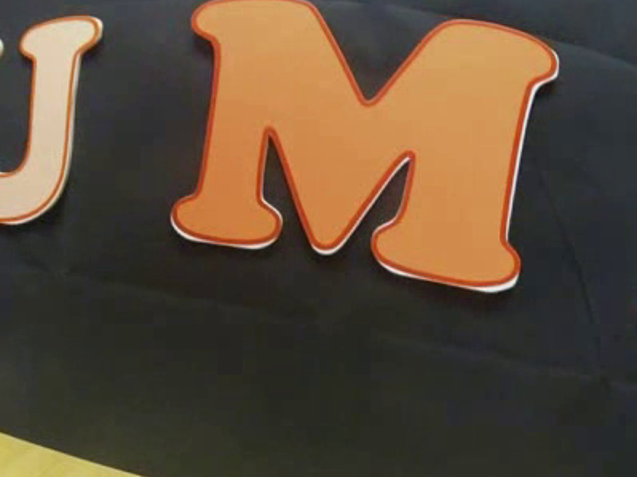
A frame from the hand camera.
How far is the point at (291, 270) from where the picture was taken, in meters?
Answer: 0.523 m, roughly.
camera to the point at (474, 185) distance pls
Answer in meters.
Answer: It's roughly 0.481 m from the lens.
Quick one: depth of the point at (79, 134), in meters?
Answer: Roughly 0.560 m.
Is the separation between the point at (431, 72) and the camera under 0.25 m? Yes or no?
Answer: no
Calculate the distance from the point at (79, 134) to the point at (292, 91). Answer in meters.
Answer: roughly 0.262 m
